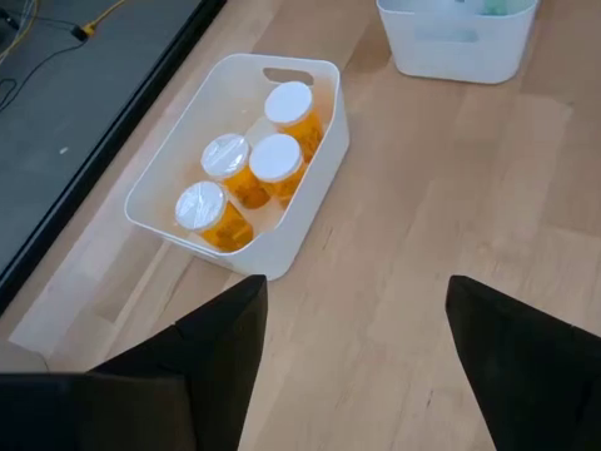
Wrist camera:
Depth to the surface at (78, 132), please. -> Approximately 209.7 cm.
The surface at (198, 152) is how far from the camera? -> The surface at (198, 152) sits about 41.5 cm away.
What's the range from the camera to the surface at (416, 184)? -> 37.4 cm from the camera.
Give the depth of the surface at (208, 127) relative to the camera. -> It's roughly 42.1 cm from the lens.
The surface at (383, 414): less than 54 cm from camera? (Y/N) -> Y
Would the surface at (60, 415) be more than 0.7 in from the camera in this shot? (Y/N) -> Y
